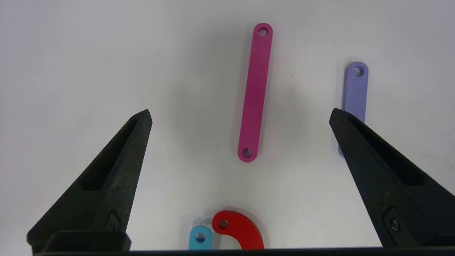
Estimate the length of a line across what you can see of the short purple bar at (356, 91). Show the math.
Physical span ~ 2.0 cm
Edge pixels: (343, 90), (367, 92)
Apparent span = sqrt((367 - 343)**2 + (92 - 90)**2) = 24 px
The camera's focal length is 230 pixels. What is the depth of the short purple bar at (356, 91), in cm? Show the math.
Depth = focal length * physical span / apparent span = 230 * 2.0 / 24 = 19.2 cm
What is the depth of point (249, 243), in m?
0.20
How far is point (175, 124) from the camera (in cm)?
22.2
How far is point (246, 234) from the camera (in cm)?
20.4
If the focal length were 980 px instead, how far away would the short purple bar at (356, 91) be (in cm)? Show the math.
Depth = focal length * physical span / apparent span = 980 * 2.0 / 24 = 81.7 cm
